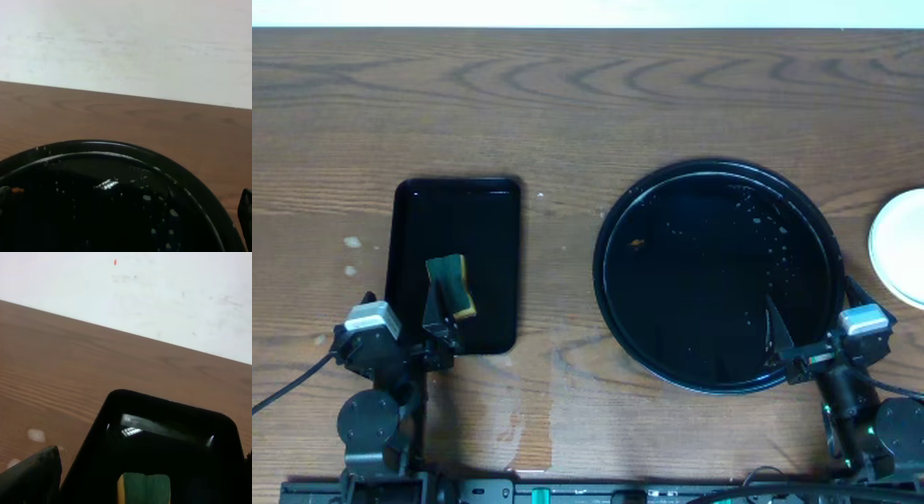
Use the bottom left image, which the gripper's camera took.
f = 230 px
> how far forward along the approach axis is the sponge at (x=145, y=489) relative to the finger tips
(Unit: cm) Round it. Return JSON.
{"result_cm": 9}
